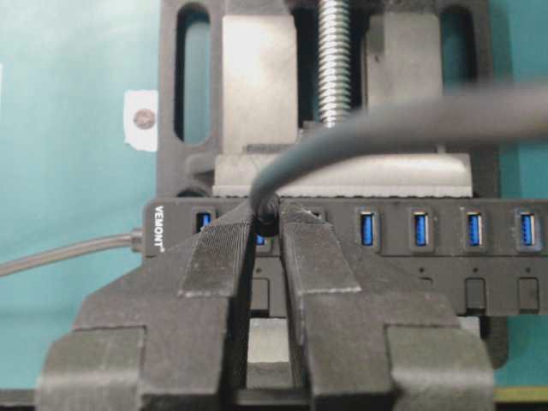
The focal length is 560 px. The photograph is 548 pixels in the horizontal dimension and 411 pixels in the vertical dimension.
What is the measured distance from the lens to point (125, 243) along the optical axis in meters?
0.218

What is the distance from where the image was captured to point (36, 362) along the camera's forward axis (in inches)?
10.22

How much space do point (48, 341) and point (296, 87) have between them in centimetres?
16.7

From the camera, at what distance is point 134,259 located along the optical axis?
26.6 cm

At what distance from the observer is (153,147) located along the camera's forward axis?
0.271 meters

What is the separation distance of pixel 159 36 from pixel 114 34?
0.99 inches

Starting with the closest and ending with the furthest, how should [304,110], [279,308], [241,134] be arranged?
[279,308] < [241,134] < [304,110]

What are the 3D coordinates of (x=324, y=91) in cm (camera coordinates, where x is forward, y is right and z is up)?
(23.2, 2.0, 5.2)

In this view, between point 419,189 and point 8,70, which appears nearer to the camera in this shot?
point 419,189

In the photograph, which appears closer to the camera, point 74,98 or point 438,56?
point 438,56

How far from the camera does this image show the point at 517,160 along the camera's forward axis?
10.88 inches

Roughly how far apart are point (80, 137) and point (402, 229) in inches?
6.41

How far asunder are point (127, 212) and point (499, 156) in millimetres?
188

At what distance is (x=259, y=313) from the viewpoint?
0.209 meters

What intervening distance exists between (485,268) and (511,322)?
71 mm

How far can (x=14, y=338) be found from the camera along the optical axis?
0.854 ft

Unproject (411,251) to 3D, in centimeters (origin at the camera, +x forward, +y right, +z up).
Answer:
(21.2, 5.2, -1.4)

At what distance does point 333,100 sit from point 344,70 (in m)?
0.014

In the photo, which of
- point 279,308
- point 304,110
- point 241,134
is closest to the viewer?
point 279,308

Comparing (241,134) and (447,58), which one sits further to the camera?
(447,58)

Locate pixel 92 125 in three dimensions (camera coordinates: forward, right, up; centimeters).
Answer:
(27.2, -9.1, 4.4)

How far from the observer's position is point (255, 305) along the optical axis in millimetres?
208

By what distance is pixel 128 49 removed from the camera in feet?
0.905
